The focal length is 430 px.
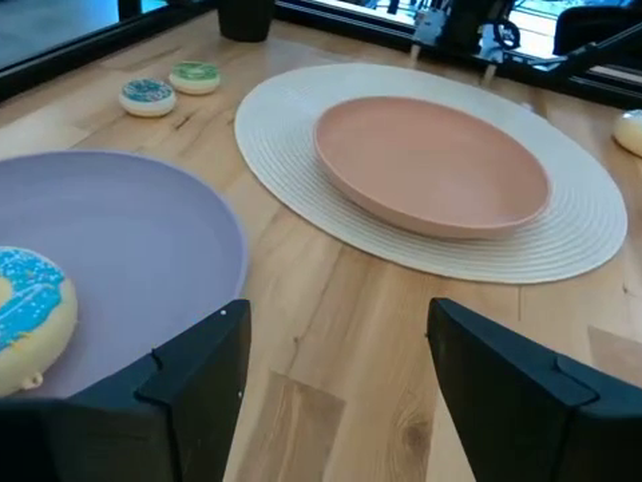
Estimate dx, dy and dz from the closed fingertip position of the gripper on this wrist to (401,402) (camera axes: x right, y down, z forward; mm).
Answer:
(35, 61, 110)

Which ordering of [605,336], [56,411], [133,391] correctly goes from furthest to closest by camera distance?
[605,336] → [133,391] → [56,411]

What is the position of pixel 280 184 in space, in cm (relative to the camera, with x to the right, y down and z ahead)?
(-3.2, -4.5, 34.2)

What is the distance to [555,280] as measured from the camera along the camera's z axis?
31.0cm

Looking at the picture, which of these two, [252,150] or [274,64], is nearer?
[252,150]

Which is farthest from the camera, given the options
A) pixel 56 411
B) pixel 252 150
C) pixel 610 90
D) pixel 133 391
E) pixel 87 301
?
pixel 610 90

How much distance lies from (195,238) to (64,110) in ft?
0.709

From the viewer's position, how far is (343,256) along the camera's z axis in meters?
0.294

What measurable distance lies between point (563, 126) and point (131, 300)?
0.528m

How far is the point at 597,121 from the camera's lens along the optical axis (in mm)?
566

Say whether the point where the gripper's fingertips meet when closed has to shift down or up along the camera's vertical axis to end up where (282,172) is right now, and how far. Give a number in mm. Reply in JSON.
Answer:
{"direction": "up", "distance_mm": 77}

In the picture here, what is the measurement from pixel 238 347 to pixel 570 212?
0.376 meters

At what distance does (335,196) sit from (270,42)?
0.360 meters

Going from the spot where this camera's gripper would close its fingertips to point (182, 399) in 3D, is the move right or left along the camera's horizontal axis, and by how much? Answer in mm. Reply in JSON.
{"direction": "left", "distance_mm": 26}

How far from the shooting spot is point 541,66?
0.620 m

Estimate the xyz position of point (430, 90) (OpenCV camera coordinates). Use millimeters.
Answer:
(134, -186, 542)

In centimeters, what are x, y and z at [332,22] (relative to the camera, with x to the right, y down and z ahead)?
(1.7, -33.1, 66.0)

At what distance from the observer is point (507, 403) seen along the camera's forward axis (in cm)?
7.3

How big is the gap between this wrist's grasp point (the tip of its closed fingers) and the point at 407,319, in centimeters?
16.2

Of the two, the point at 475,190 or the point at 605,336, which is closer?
the point at 605,336

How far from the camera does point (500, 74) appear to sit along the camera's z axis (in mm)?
633

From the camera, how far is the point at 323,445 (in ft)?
0.646

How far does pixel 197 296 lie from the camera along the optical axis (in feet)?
0.783

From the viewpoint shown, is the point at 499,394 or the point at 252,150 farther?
the point at 252,150

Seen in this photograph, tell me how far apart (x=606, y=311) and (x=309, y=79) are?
37.8 centimetres

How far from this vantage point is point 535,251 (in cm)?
33.1
